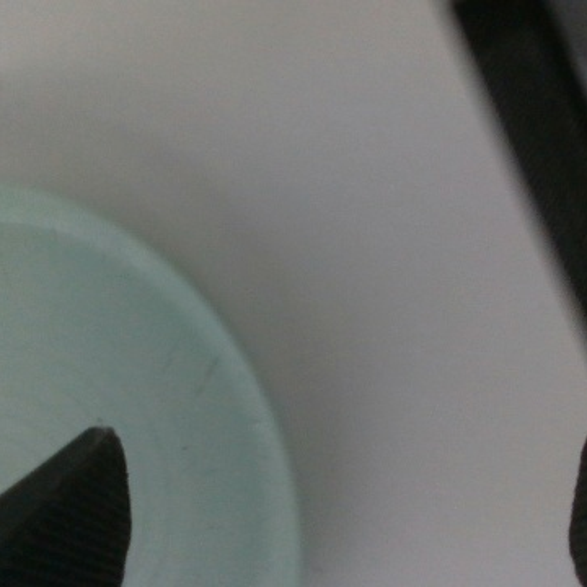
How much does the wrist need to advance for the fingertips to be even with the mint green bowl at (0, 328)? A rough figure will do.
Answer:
about 9 centimeters
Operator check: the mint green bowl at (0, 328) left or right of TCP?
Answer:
left
